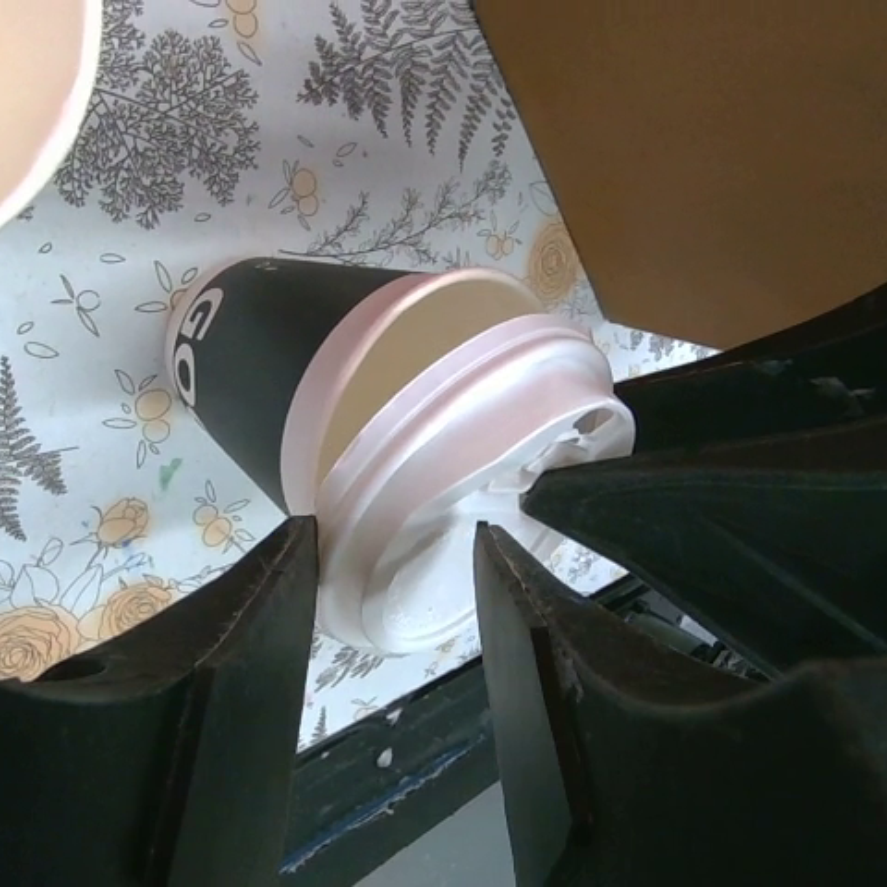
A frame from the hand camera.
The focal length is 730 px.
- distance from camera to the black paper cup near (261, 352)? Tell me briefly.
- Looks like 18.9 cm.
